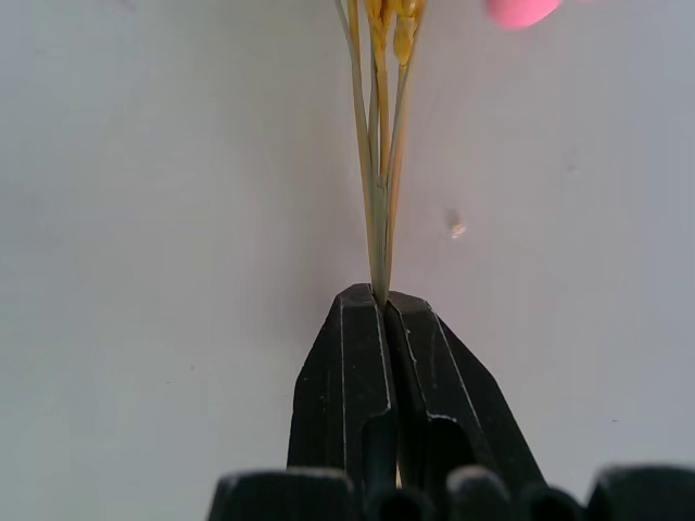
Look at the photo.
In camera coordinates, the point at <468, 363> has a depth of 6.9 cm.
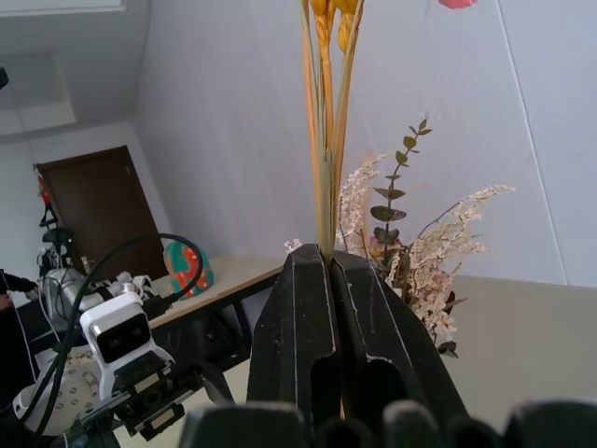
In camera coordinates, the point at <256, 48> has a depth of 104.3 cm.
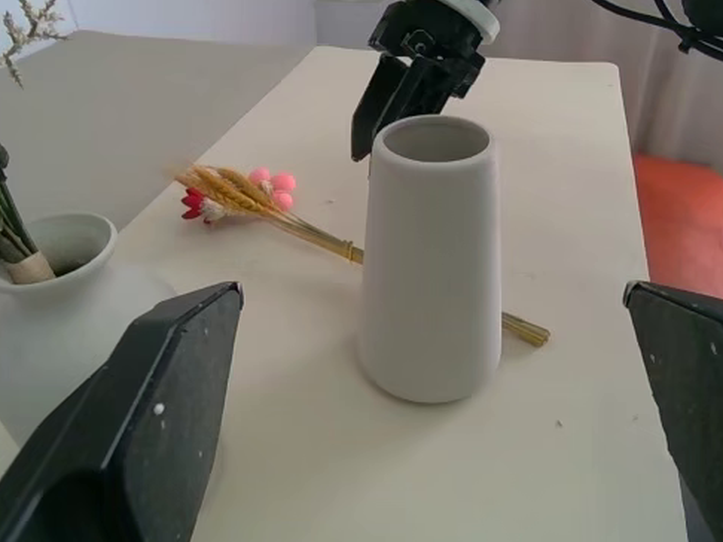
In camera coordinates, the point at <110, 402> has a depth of 6.5 cm.
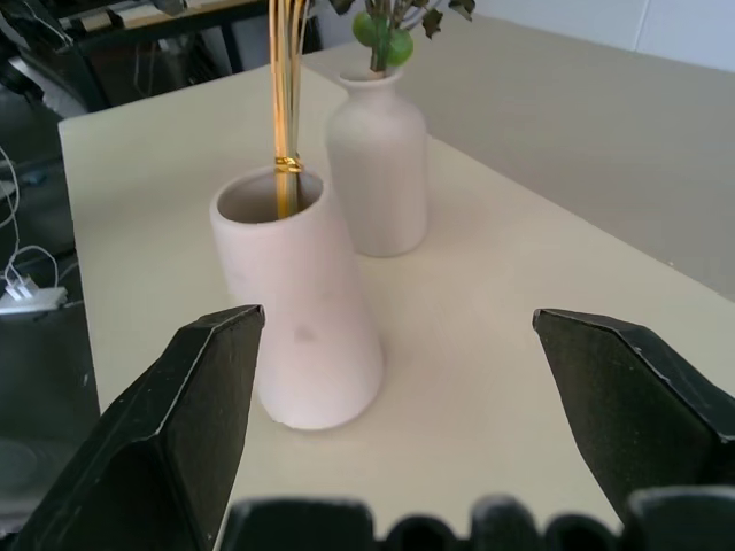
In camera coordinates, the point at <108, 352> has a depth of 33.3 cm.
